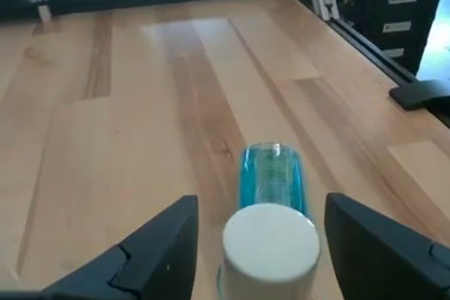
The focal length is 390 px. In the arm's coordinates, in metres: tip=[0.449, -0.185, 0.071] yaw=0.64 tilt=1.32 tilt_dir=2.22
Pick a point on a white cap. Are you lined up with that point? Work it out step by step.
White cap: pixel (269, 250)
Spot straight below the gripper: below the picture
Offset right in the picture ≈ -0.001 m
Offset up in the picture ≈ -0.021 m, ignoring height (the point only appears above the landing spot because of the viewpoint)
Picture right, in the arm's axes = (cos(yaw), sin(yaw)) = (cos(0.64), sin(0.64)) = (0.802, 0.597)
Picture up, in the arm's axes = (-sin(yaw), cos(yaw)) = (-0.597, 0.802)
Move = offset right × picture right + offset up × picture up = -0.001 × (0.802, 0.597) + (-0.021) × (-0.597, 0.802) = (0.012, -0.017) m
New position = tip + move = (0.449, -0.185) + (0.012, -0.017) = (0.461, -0.202) m
Length of the move = √(0.012² + (-0.017)²) = 0.021 m
Lined up (within 0.02 m)? 0.021 ≥ 0.02, so no
